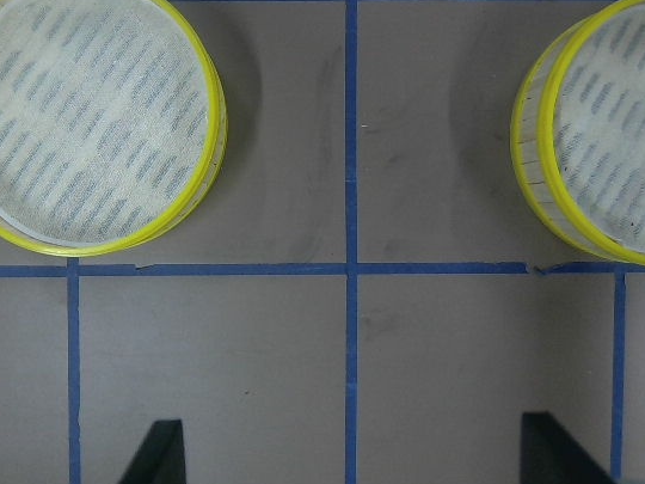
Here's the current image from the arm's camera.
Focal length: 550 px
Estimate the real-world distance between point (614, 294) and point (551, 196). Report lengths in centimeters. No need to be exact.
Approximately 13 cm.
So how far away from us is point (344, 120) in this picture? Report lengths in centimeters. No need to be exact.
The depth is 48 cm.
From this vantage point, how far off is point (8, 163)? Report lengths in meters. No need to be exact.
Approximately 0.42 m.
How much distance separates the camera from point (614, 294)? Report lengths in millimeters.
Depth: 497 mm.
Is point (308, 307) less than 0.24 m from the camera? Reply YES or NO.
NO.
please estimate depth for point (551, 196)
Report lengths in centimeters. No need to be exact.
The camera is 43 cm from point (551, 196).
